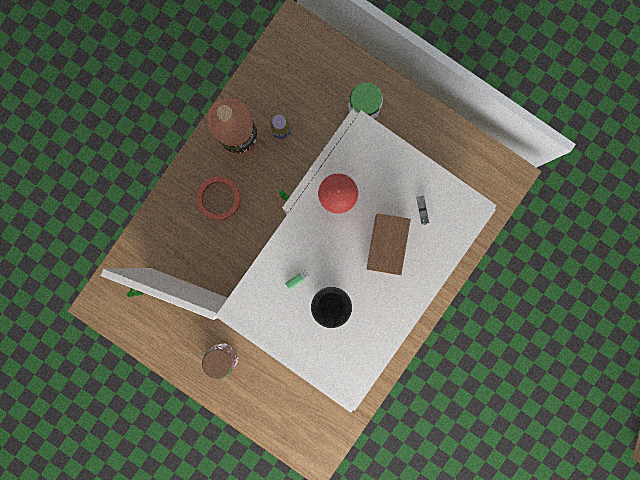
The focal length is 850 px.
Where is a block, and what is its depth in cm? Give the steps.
Position in the image: (388, 244)
Edges: (383, 272), (393, 216)
Span in the image = √((393 - 383)² + (272 - 216)²) = 57 px
Actual span ≈ 9.8 cm
Distance from the camera = focal length · actual span / span in the image = 850 · 9.8 / 57 = 146.1 cm
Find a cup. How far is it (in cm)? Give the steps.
Position in the image: (331, 307)
Edges: (311, 307), (351, 307)
Span in the image = 351 - 311 = 40 px
Actual span ≈ 6.9 cm
Distance from the camera = focal length · actual span / span in the image = 850 · 6.9 / 40 = 146.6 cm
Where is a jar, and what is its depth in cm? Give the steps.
Position in the image: (219, 361)
Edges: (206, 374), (232, 348)
Span in the image = √((232 - 206)² + (374 - 348)²) = 37 px
Actual span ≈ 8.0 cm
Distance from the camera = focal length · actual span / span in the image = 850 · 8.0 / 37 = 183.8 cm
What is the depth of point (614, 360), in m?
2.864
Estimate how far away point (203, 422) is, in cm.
285.6
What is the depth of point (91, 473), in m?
2.851
